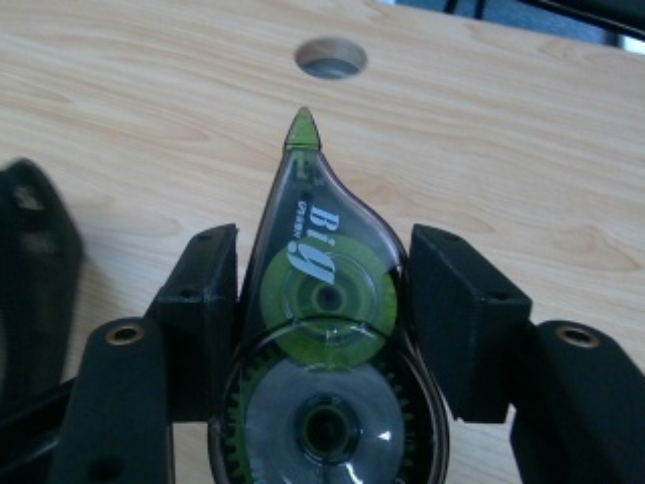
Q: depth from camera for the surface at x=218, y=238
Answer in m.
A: 0.095 metres.
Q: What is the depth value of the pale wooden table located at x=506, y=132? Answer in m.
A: 0.270 metres.
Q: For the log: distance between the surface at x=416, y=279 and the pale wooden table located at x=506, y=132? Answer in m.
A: 0.208 metres.
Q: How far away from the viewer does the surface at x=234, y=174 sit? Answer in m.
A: 0.237 metres.
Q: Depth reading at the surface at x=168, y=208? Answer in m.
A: 0.221 metres.
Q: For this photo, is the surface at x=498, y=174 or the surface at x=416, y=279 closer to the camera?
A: The surface at x=416, y=279.
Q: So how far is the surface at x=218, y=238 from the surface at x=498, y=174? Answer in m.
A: 0.199 metres.
